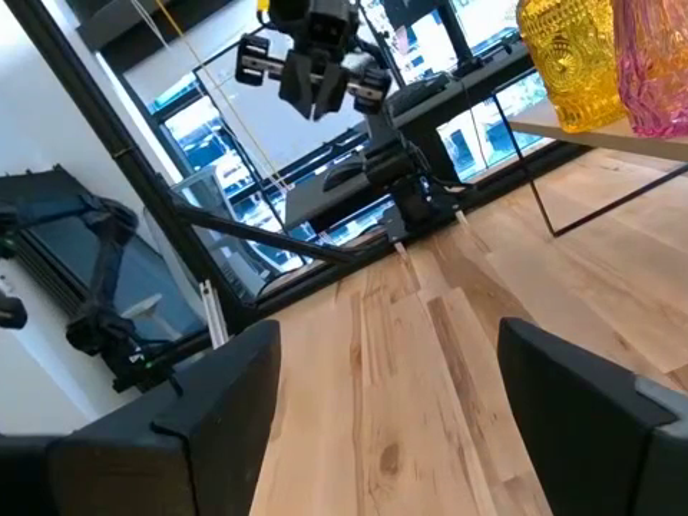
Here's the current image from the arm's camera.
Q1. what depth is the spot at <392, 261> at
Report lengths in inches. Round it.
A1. approximately 29 in

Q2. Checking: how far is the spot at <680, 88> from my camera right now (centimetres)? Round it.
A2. approximately 23 cm

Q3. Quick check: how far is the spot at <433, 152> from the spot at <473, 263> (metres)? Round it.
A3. approximately 0.62 m

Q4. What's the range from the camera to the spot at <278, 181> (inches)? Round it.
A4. approximately 141 in

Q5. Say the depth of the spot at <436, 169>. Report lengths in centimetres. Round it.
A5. approximately 115 cm

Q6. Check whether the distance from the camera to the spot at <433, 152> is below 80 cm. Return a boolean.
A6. false

